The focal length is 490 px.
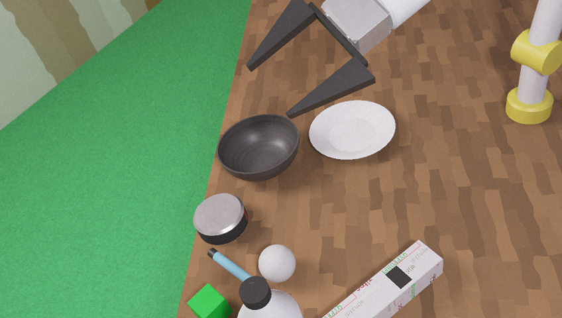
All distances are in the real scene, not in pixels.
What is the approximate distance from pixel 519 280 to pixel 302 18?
436mm

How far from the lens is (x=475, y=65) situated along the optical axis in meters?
0.96

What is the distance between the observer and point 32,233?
2151 mm

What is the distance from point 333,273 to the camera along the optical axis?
70.9 centimetres

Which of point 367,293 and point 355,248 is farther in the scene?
point 355,248

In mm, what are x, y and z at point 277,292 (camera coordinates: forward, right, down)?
(518, -4, 140)

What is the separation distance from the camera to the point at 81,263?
6.472 ft

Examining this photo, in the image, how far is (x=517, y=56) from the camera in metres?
0.76

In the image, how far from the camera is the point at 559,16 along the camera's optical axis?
0.70 metres

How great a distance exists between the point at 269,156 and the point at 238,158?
5.6 cm

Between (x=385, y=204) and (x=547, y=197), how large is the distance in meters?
0.23

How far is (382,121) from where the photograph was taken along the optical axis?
88.8 cm

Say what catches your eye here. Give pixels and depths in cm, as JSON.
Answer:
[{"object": "block", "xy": [209, 304], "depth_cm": 67.1}, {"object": "ball", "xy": [277, 263], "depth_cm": 68.2}, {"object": "can", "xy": [221, 218], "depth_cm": 77.9}, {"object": "marker", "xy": [228, 264], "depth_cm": 74.1}]

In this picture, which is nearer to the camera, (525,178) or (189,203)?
(525,178)

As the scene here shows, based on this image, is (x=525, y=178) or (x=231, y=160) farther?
(x=231, y=160)

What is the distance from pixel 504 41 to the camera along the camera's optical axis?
98.9cm

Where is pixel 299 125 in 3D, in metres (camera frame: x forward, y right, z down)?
(0.945, 0.036, -0.064)

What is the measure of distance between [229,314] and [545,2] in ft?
2.06
